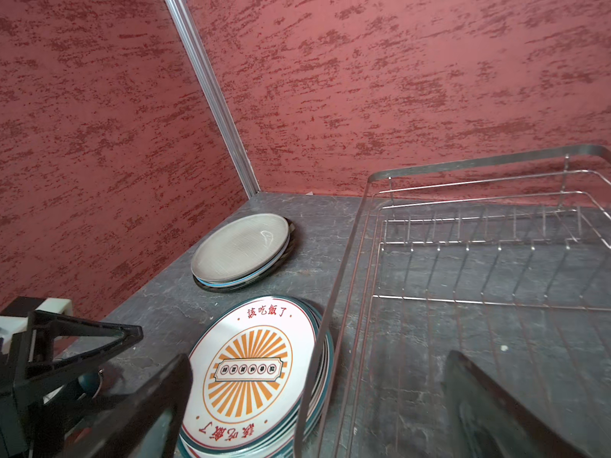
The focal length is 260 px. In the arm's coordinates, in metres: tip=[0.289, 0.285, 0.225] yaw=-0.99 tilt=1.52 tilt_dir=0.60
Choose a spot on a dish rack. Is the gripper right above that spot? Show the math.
Dish rack: at (513, 260)
Going straight down, the gripper lands: below the picture
Offset right in the picture ≈ 0.239 m
Offset up in the picture ≈ 0.234 m
Picture right, in the arm's axes = (cos(yaw), sin(yaw)) = (cos(-0.99), sin(-0.99)) = (0.549, -0.836)
Picture up, in the arm's axes = (-sin(yaw), cos(yaw)) = (0.836, 0.549)
Move = offset right × picture right + offset up × picture up = 0.239 × (0.549, -0.836) + 0.234 × (0.836, 0.549) = (0.327, -0.071) m
New position = tip + move = (0.289, 0.285) + (0.327, -0.071) = (0.616, 0.214) m
Length of the move = √(0.327² + (-0.071)²) = 0.335 m
Lined up (within 0.02 m)? 0.335 ≥ 0.02, so no
